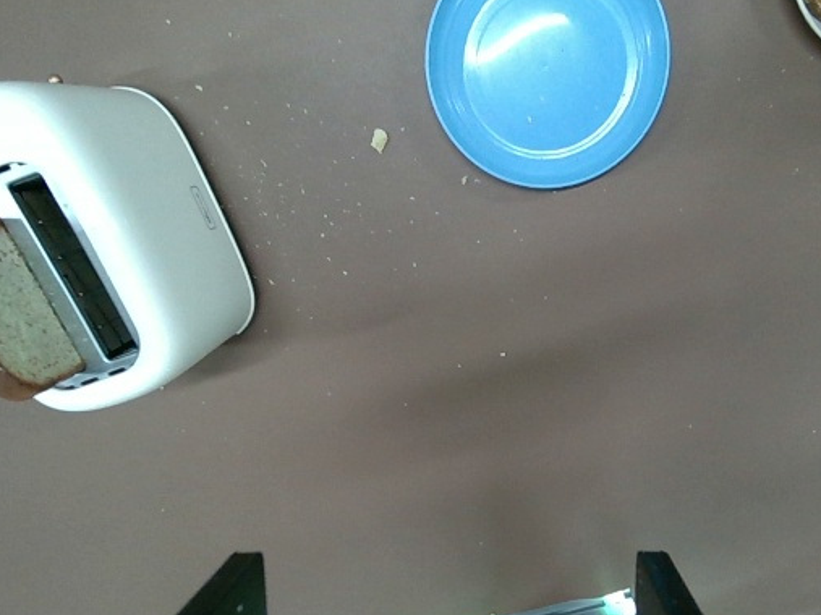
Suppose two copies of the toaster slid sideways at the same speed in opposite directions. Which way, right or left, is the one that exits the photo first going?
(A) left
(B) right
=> A
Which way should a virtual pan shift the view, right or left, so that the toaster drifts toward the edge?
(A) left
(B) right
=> B
